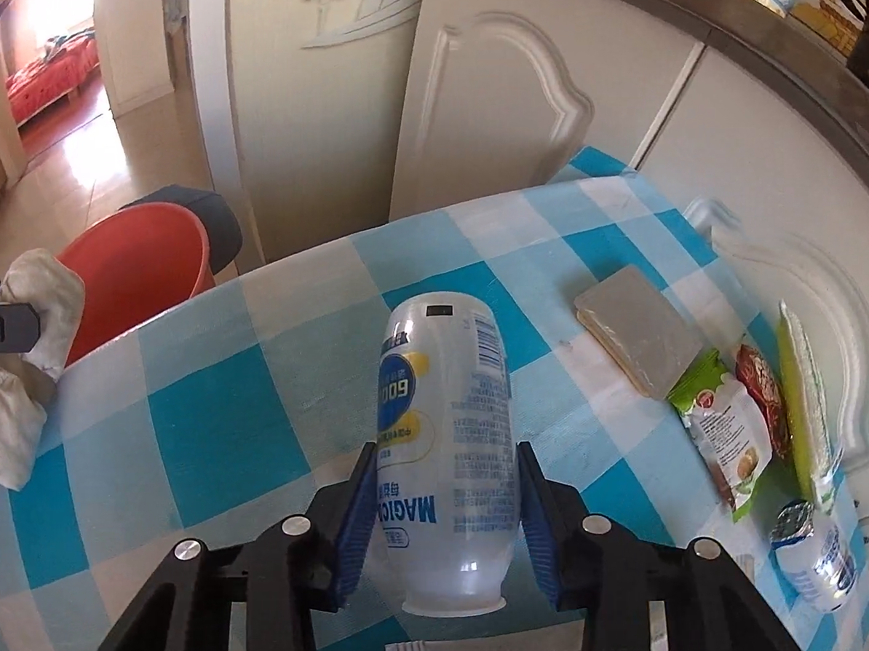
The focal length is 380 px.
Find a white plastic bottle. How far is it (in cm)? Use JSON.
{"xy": [446, 419], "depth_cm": 9.4}
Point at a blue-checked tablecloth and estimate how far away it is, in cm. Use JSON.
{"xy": [222, 419], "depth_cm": 11.9}
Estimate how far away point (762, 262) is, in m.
0.216
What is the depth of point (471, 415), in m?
0.096
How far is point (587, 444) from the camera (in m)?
0.145
